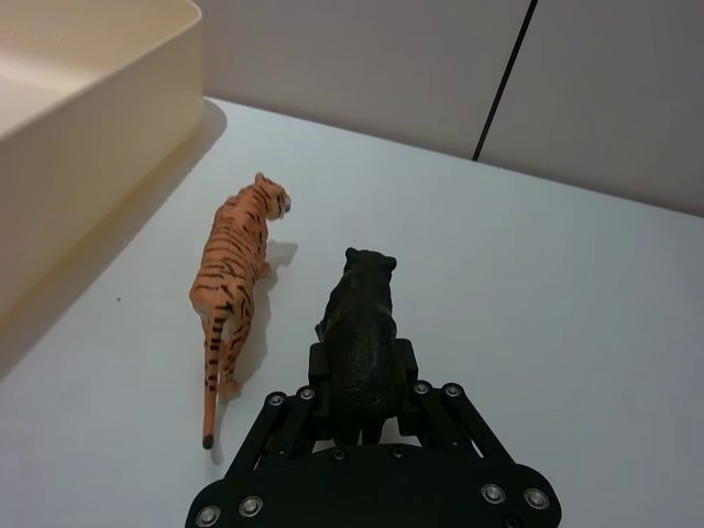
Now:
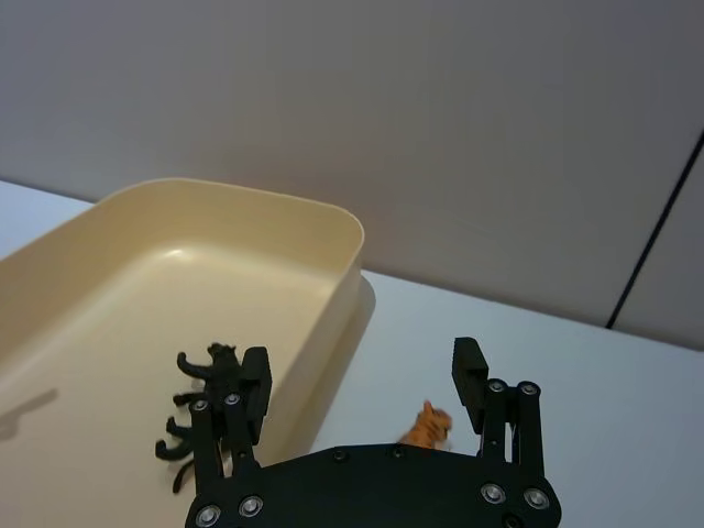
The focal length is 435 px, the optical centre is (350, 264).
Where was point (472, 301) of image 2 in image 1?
[337, 132]
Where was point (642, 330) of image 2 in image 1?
[504, 163]
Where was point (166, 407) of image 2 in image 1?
out of view
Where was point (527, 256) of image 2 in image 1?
[394, 75]
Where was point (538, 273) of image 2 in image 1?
[405, 97]
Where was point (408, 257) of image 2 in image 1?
[267, 82]
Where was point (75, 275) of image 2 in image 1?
out of view
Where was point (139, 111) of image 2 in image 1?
out of view
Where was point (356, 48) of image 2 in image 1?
out of view
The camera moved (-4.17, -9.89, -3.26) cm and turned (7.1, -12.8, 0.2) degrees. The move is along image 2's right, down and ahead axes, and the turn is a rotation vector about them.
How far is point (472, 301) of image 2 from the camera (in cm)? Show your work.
Same point in image 1: (337, 132)
Lens distortion: small
With the camera's turn undone = (337, 132) rotated by (-7.1, 12.8, -0.2) degrees = (434, 187)
Disparity in y = 187 - 301 = -114 px
Pixels from centre = 187 - 264 = -77 px
Depth = (focal length * move down - pixels from centre * move ahead) / disparity = (435 * (-9.89) - (-77) * (-3.26)) / (-114) = (-4302.15 - 251.02) / (-114) = -4553.17 / (-114) = 39.9 cm
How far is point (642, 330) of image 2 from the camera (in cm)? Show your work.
Same point in image 1: (504, 163)
Lens distortion: small
With the camera's turn undone = (504, 163) rotated by (-7.1, 12.8, -0.2) degrees = (620, 210)
Disparity in y = 210 - 330 = -120 px
Pixels from centre = 210 - 264 = -54 px
Depth = (focal length * move down - pixels from centre * move ahead) / disparity = (435 * (-9.89) - (-54) * (-3.26)) / (-120) = (-4302.15 - 176.04) / (-120) = -4478.19 / (-120) = 37.3 cm
